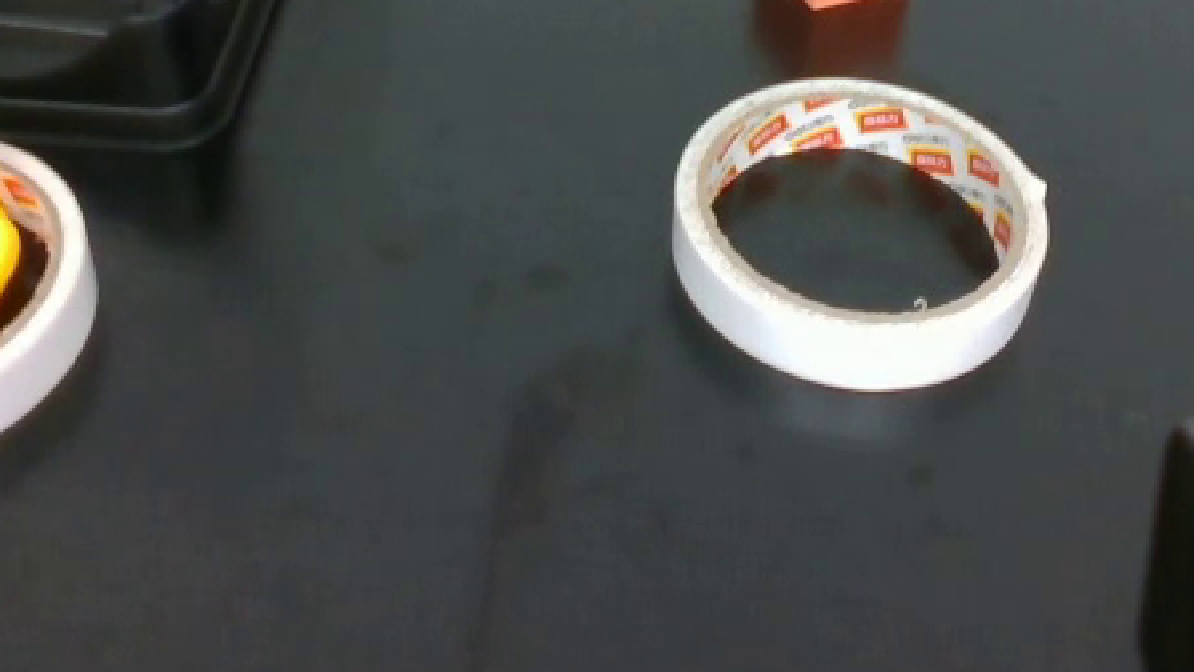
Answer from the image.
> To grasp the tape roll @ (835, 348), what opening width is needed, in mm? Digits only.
90
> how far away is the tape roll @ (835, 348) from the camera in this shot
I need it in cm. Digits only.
37.8
